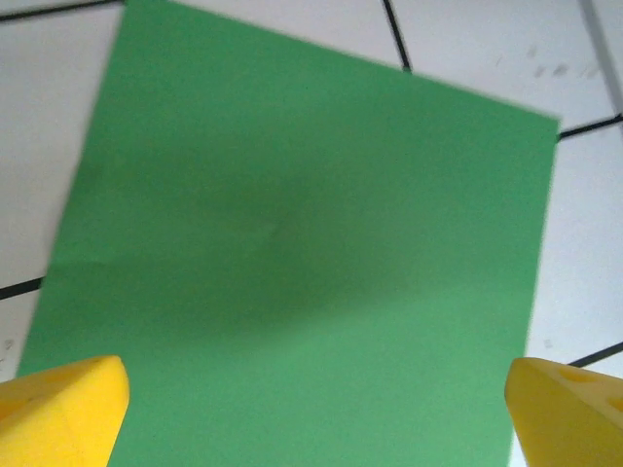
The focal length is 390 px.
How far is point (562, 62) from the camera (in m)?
0.179
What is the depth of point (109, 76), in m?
0.148
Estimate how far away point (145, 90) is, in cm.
15.0
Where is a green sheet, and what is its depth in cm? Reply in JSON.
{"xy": [299, 238], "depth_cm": 15.5}
